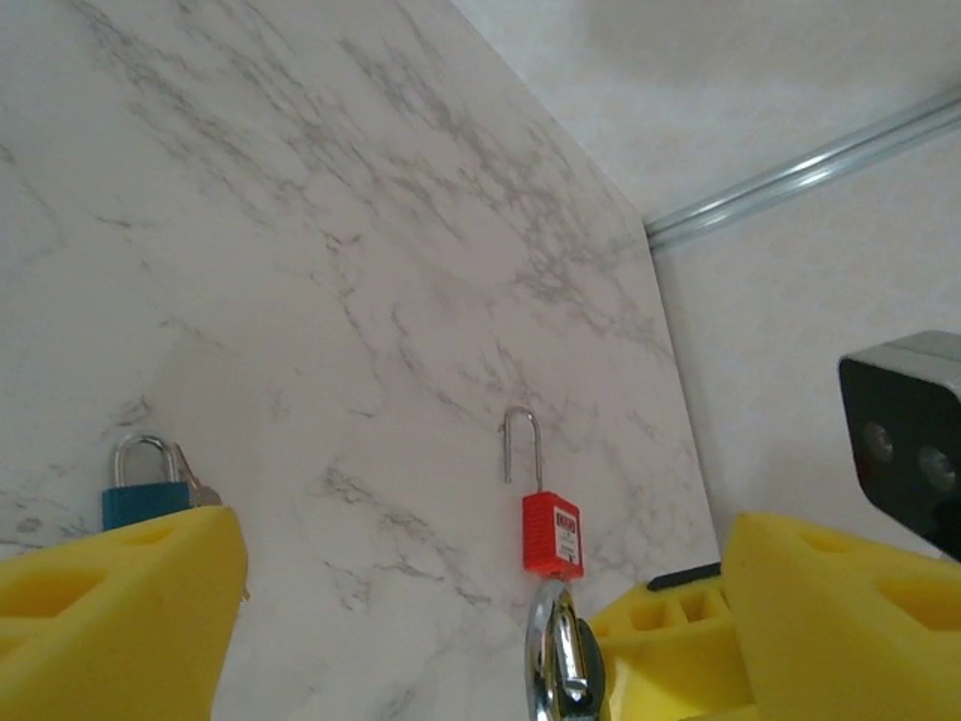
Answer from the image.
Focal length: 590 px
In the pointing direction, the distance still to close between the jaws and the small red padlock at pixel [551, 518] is 0.19 m.
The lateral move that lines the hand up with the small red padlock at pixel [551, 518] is 0.04 m to the right.
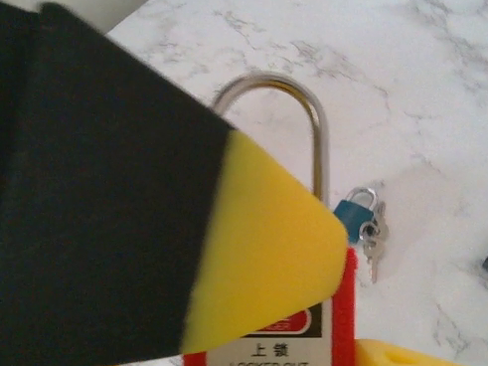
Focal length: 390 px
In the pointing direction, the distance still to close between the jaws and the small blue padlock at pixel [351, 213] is 0.17 m.
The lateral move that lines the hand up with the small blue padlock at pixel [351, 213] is 0.08 m to the right.
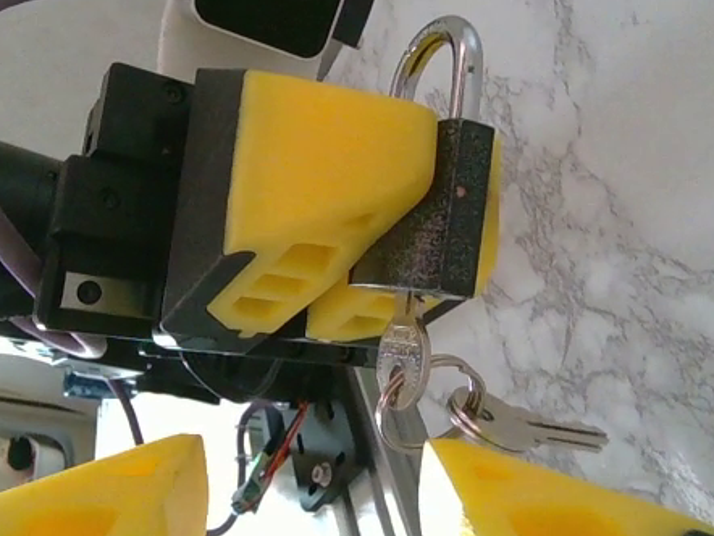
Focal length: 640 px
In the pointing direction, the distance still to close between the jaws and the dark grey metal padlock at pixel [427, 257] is 0.02 m.
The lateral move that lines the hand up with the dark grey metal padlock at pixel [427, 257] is 0.02 m to the right.
